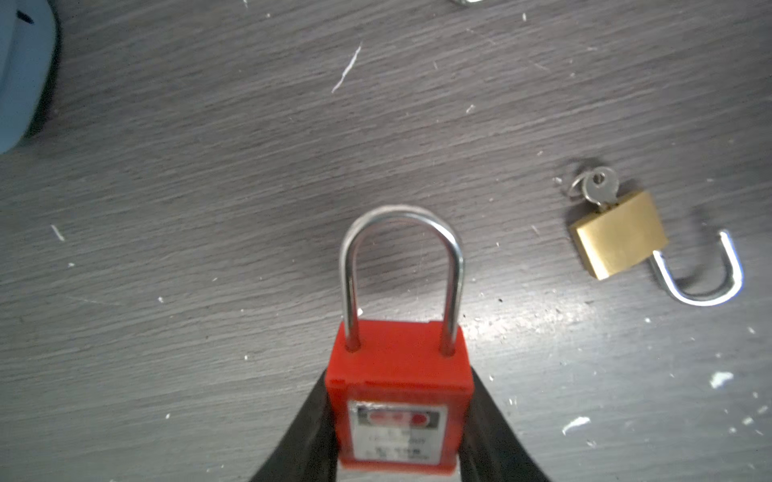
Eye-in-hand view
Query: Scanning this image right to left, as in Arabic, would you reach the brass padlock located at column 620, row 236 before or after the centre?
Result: before
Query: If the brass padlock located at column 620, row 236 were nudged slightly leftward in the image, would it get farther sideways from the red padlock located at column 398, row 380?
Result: no
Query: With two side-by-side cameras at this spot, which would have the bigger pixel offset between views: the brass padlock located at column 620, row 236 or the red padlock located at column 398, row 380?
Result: the red padlock
